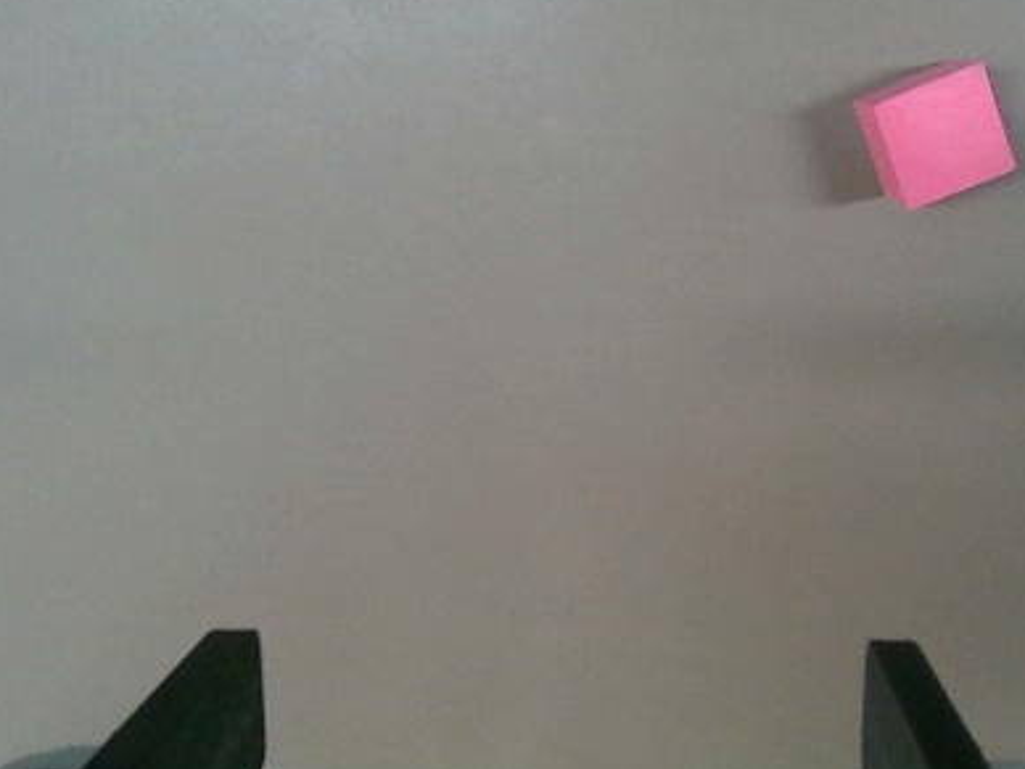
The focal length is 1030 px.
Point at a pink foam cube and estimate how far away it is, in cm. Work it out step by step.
Pixel: (933, 133)
Edge pixels: (915, 76), (958, 192)
Apparent size = √((958 - 915)² + (192 - 76)²) = 124 px
Actual size ≈ 6.5 cm
Distance from the camera = focal length × actual size / apparent size = 1030 × 6.5 / 124 = 54.0 cm
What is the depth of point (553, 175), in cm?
60.6
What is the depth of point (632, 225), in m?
0.611
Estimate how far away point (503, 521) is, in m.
0.663
